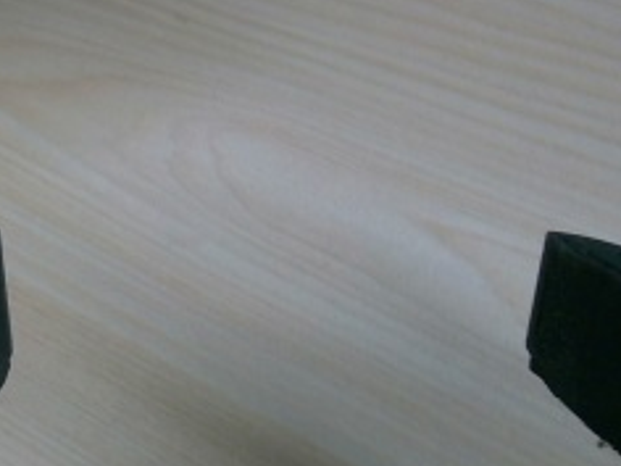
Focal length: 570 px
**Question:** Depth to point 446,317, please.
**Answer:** 16.3 cm

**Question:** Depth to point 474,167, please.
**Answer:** 18.4 cm

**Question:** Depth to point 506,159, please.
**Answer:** 18.6 cm

